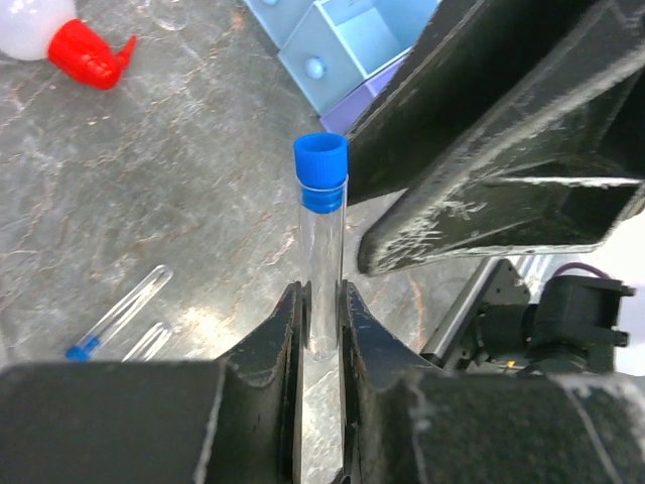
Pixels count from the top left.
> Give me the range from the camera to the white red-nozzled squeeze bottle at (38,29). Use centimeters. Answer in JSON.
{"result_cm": 23.8}
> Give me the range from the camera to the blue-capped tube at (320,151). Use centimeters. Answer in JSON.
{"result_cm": 9.0}
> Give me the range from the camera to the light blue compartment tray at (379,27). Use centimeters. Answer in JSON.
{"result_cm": 45.8}
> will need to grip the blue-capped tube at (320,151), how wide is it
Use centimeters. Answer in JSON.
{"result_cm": 1.1}
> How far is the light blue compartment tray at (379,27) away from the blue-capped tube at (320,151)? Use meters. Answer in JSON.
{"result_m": 0.439}
